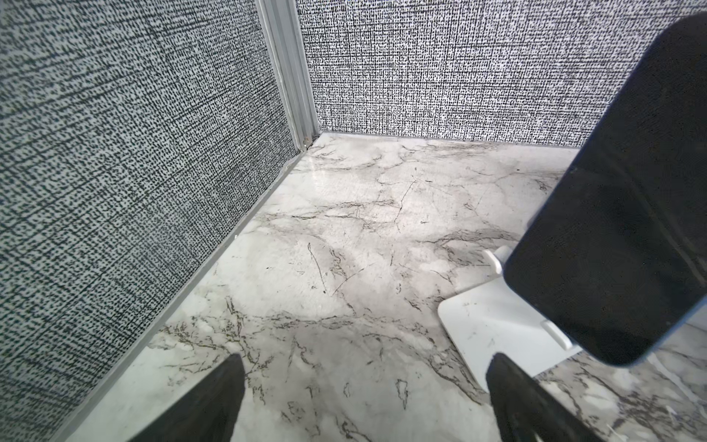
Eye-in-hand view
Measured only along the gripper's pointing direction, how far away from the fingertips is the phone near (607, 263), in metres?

0.039m

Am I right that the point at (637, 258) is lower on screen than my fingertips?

no

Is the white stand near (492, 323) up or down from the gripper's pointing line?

down

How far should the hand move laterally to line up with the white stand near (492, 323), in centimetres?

right 9.8cm

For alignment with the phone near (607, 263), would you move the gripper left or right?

right

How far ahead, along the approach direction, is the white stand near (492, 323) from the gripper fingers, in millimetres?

74mm

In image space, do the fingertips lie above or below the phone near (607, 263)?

below

